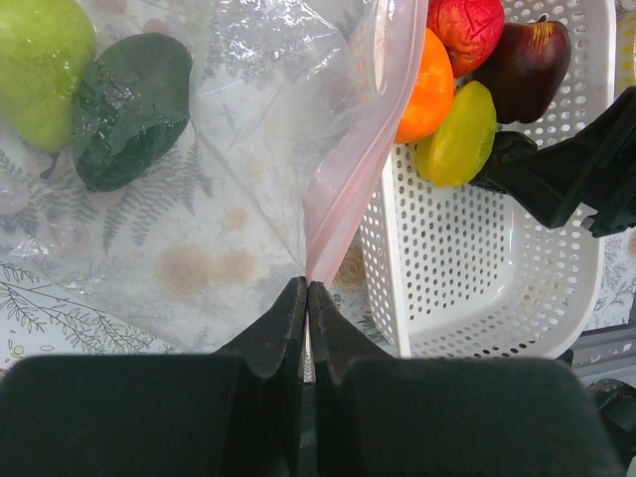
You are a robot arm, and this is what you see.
[request] Would the spot at pixel (x=518, y=117) be farther from the viewpoint than the spot at pixel (x=469, y=447)? Answer yes or no.
[reply] Yes.
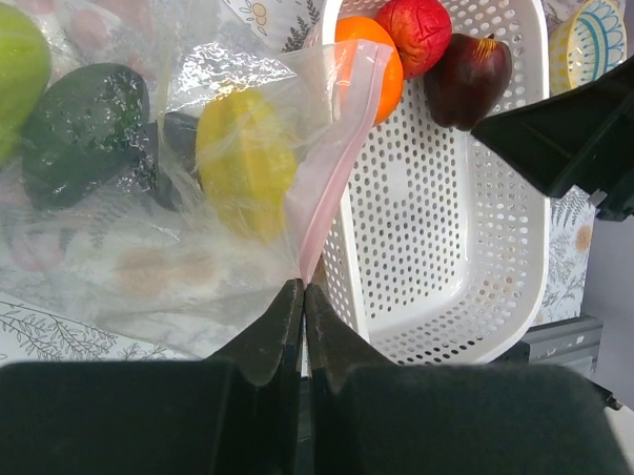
[request] Would the spot at pixel (x=365, y=356) be farther from the viewpoint than the spot at pixel (x=130, y=226)? Answer yes or no.
[reply] No.
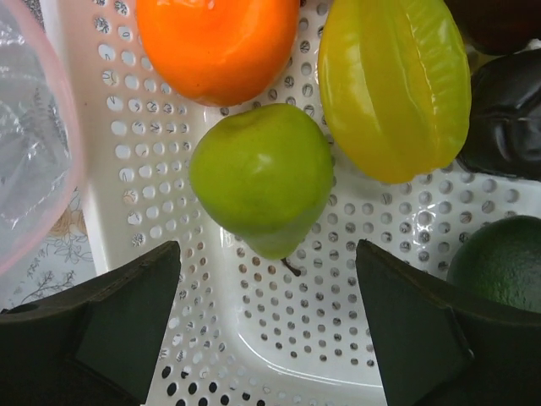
[request] Would the spot at pixel (x=128, y=184) be farther from the viewpoint than the spot at pixel (x=253, y=195)? Answer yes or no.
[reply] Yes.
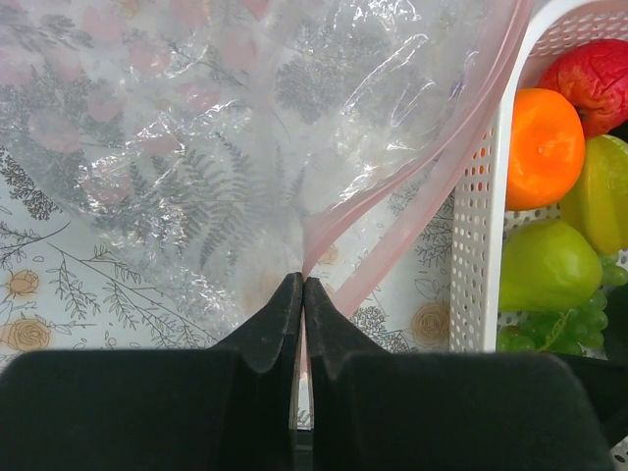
[request] Would the spot at pixel (x=220, y=170) be farther from the viewpoint than the spot at pixel (x=259, y=318)? Answer yes or no.
[reply] Yes.
